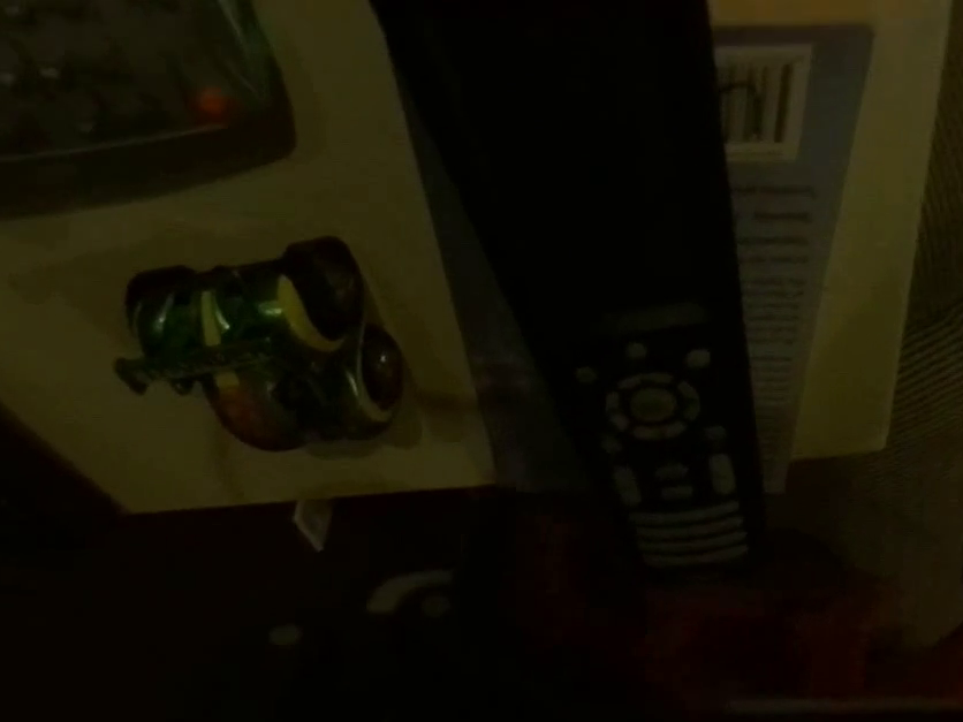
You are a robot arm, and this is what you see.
The depth of the shiny green figurine at x=267, y=347 is 23.7cm.
The shiny green figurine at x=267, y=347 has a width of 7.9cm.
A string stretched from the book at x=803, y=243 to the black remote at x=647, y=347 would measure 5.0cm.
